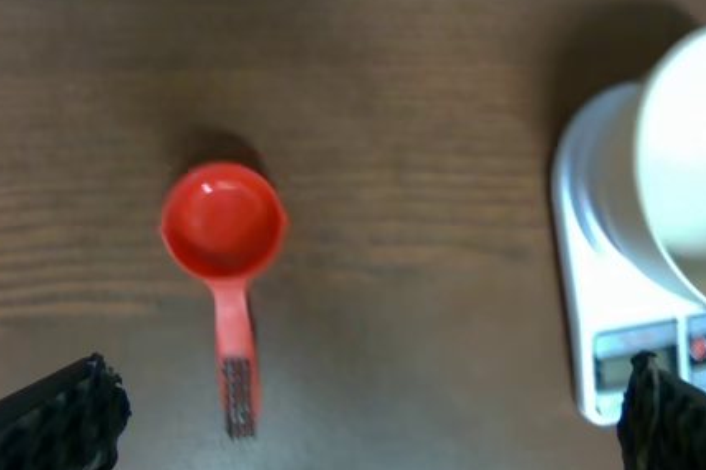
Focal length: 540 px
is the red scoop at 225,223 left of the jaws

Yes

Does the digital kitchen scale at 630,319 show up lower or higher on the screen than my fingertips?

Higher

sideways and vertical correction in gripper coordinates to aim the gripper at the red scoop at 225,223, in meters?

0.088 m to the left, 0.073 m down

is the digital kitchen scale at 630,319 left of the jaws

No

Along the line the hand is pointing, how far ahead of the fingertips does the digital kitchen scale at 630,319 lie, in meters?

0.212 m

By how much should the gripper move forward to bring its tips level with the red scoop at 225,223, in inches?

8.0 in

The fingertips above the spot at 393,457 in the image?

Yes

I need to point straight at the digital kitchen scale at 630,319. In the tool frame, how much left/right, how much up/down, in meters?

0.167 m to the right, 0.148 m down

